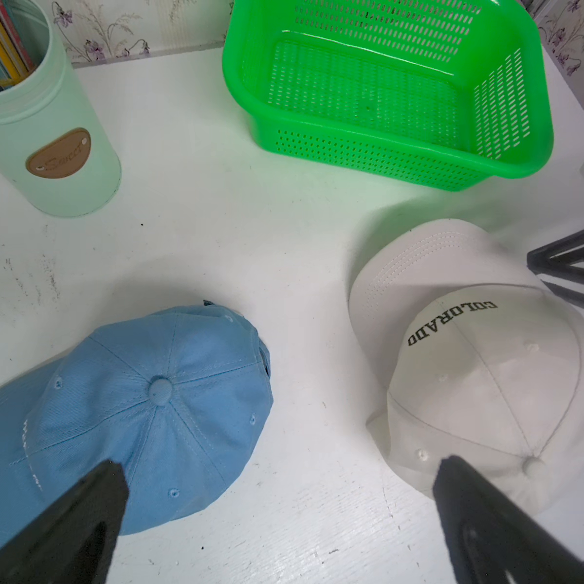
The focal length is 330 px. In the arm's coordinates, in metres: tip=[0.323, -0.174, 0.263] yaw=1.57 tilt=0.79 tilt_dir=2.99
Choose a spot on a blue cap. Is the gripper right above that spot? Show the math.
Blue cap: at (157, 398)
Spot straight below the gripper: (249, 426)
Error right in the picture ≈ -0.064 m
Error up in the picture ≈ 0.020 m
Picture right, in the arm's axes = (cos(yaw), sin(yaw)) = (cos(1.57), sin(1.57)) = (0.001, 1.000)
Picture up, in the arm's axes = (-sin(yaw), cos(yaw)) = (-1.000, 0.001)
Move = error right × picture right + error up × picture up = -0.064 × (0.001, 1.000) + 0.020 × (-1.000, 0.001) = (-0.020, -0.064) m
Target = tip + move = (0.323, -0.174) + (-0.020, -0.064) = (0.303, -0.238) m
Distance to move = √((-0.020)² + (-0.064)²) = 0.067 m
Lined up (within 0.02 m)? 0.067 ≥ 0.02, so no
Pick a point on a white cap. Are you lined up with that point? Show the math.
White cap: at (481, 351)
Spot straight below the gripper: (249, 426)
Error right in the picture ≈ 0.167 m
Error up in the picture ≈ 0.050 m
Picture right, in the arm's axes = (cos(yaw), sin(yaw)) = (cos(1.57), sin(1.57)) = (0.001, 1.000)
Picture up, in the arm's axes = (-sin(yaw), cos(yaw)) = (-1.000, 0.001)
Move = error right × picture right + error up × picture up = 0.167 × (0.001, 1.000) + 0.050 × (-1.000, 0.001) = (-0.050, 0.167) m
Target = tip + move = (0.323, -0.174) + (-0.050, 0.167) = (0.273, -0.007) m
Distance to move = √((-0.050)² + 0.167²) = 0.174 m
Lined up (within 0.02 m)? 0.174 ≥ 0.02, so no
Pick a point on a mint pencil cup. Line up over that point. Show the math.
Mint pencil cup: at (33, 128)
Spot straight below the gripper: (249, 426)
Error right in the picture ≈ -0.174 m
Error up in the picture ≈ 0.206 m
Picture right, in the arm's axes = (cos(yaw), sin(yaw)) = (cos(1.57), sin(1.57)) = (0.001, 1.000)
Picture up, in the arm's axes = (-sin(yaw), cos(yaw)) = (-1.000, 0.001)
Move = error right × picture right + error up × picture up = -0.174 × (0.001, 1.000) + 0.206 × (-1.000, 0.001) = (-0.206, -0.174) m
Target = tip + move = (0.323, -0.174) + (-0.206, -0.174) = (0.117, -0.348) m
Distance to move = √((-0.206)² + (-0.174)²) = 0.270 m
Lined up already (within 0.02 m)? 0.270 ≥ 0.02, so no
